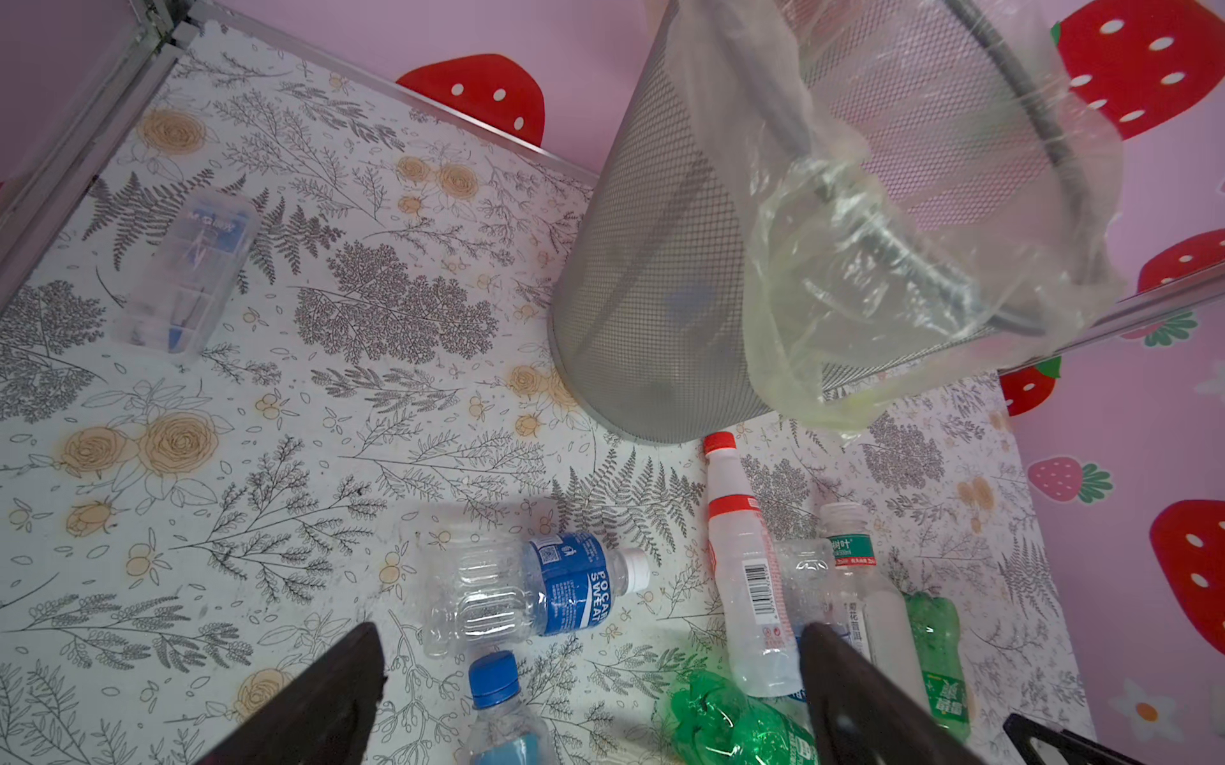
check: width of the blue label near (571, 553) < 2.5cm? no
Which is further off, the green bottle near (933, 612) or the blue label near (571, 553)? green bottle
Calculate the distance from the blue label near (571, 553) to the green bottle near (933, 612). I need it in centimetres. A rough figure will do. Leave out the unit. 38
